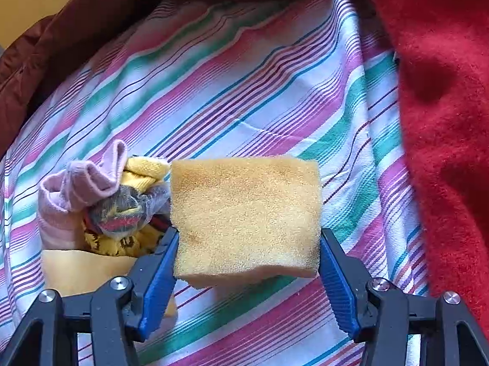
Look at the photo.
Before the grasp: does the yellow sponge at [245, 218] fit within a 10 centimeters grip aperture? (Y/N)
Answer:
Y
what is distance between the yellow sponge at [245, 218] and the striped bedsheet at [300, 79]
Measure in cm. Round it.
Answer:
They're about 11 centimeters apart.
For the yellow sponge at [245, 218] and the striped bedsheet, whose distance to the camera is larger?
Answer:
The striped bedsheet lies farther out.
